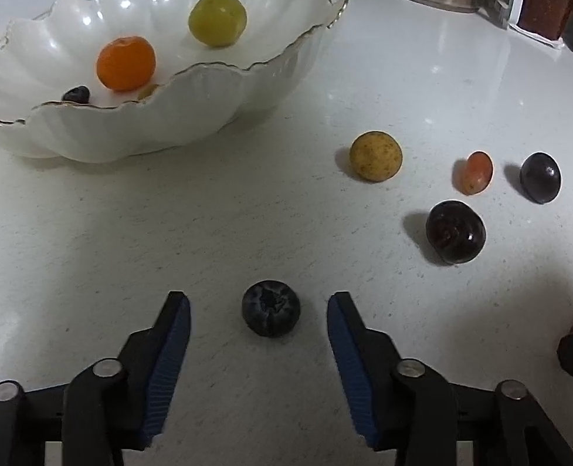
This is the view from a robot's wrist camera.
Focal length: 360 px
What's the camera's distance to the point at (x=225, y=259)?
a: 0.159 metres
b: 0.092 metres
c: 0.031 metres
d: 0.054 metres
a

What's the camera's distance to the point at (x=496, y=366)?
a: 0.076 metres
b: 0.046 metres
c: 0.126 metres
c

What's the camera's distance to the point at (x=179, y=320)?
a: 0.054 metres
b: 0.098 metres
b

